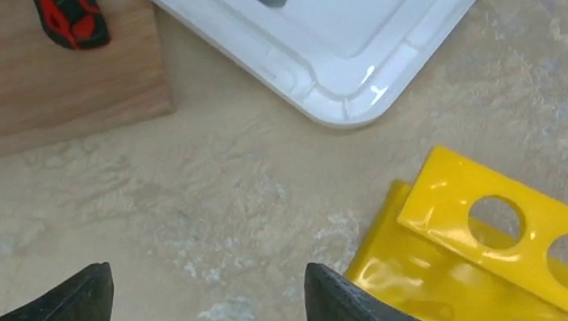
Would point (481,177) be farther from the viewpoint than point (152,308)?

no

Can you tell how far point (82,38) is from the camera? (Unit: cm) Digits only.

32.2

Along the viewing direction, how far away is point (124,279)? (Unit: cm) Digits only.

31.0

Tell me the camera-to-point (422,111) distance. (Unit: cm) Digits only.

32.9

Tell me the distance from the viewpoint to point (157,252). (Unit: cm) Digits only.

31.3

